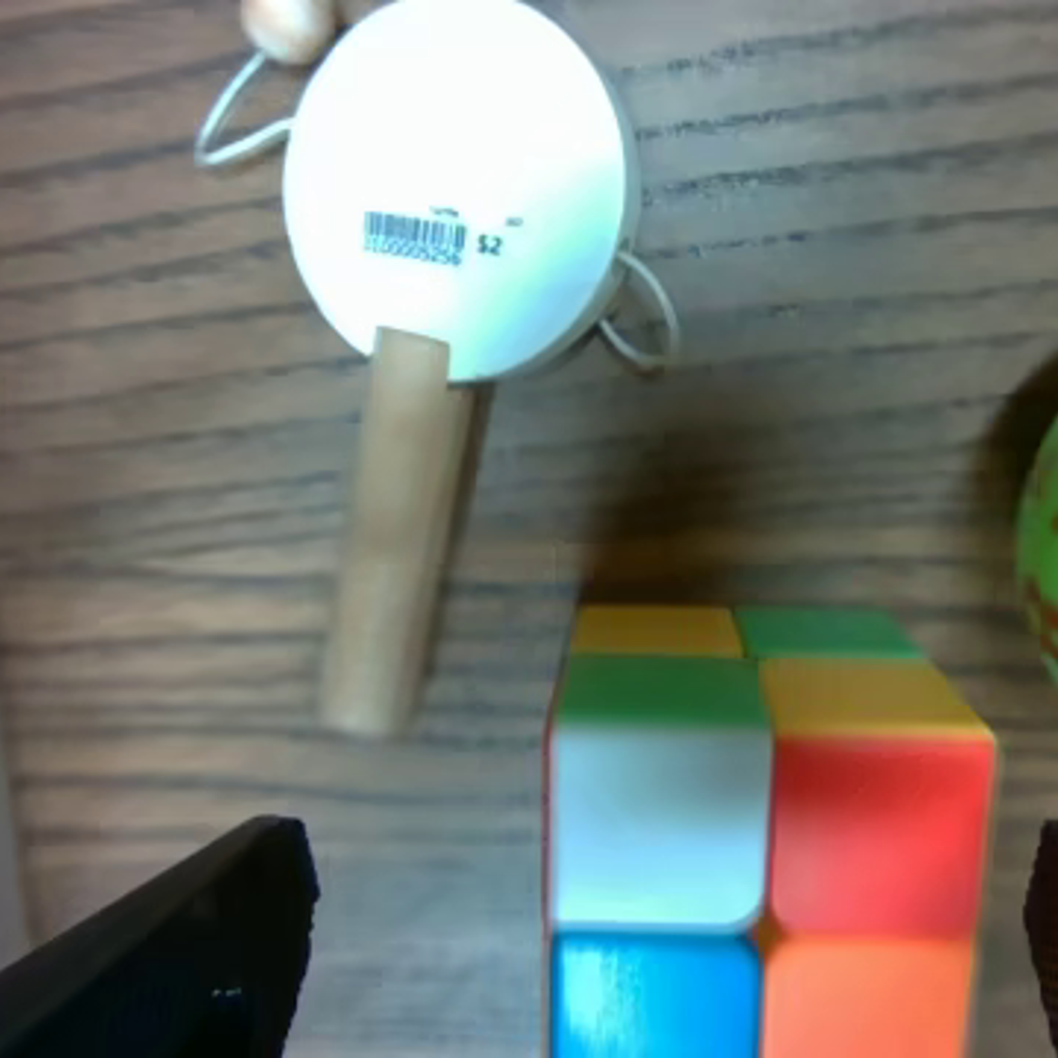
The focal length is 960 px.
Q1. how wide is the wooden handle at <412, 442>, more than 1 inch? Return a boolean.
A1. false

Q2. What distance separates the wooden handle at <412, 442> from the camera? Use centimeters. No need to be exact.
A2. roughly 13 centimeters

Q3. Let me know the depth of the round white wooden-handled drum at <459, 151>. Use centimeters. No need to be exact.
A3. roughly 12 centimeters

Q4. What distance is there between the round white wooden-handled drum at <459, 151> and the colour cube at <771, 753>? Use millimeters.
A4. roughly 85 millimeters

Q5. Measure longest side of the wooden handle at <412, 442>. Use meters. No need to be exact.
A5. roughly 0.06 meters

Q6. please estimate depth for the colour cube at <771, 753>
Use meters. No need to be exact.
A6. roughly 0.10 meters

